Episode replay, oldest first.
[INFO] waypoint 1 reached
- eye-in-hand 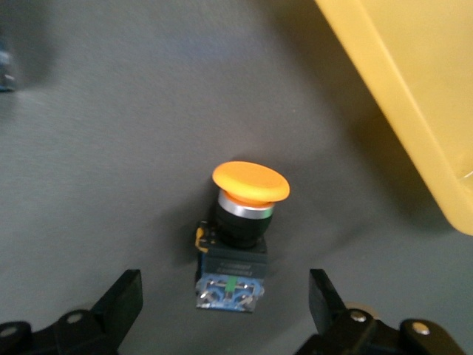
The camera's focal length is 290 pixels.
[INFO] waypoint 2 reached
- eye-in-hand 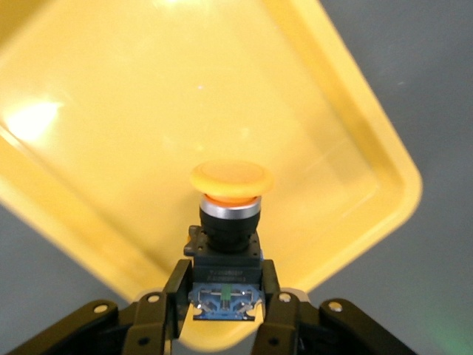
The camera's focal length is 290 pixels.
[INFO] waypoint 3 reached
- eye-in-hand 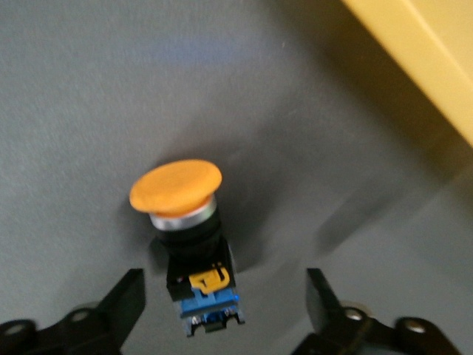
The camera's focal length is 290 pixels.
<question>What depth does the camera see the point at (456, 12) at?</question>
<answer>125mm</answer>
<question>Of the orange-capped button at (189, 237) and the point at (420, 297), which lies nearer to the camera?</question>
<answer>the orange-capped button at (189, 237)</answer>
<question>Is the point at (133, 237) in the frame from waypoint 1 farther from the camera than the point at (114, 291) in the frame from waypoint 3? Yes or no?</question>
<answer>yes</answer>
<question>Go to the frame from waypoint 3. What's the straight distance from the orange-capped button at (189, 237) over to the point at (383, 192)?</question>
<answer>111mm</answer>
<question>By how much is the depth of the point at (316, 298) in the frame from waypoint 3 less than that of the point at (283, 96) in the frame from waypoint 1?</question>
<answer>24mm</answer>
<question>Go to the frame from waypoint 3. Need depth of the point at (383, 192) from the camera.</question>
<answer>161mm</answer>
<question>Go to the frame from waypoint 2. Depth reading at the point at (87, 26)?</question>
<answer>206mm</answer>
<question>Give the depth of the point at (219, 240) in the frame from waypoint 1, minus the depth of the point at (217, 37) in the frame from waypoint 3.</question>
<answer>30mm</answer>
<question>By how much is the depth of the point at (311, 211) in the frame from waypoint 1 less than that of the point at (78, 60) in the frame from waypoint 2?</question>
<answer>37mm</answer>
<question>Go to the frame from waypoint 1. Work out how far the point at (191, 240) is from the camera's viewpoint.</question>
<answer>172mm</answer>
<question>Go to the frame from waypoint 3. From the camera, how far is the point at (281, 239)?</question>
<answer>165mm</answer>
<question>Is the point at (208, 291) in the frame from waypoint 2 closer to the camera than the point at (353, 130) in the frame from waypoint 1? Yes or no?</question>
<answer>yes</answer>
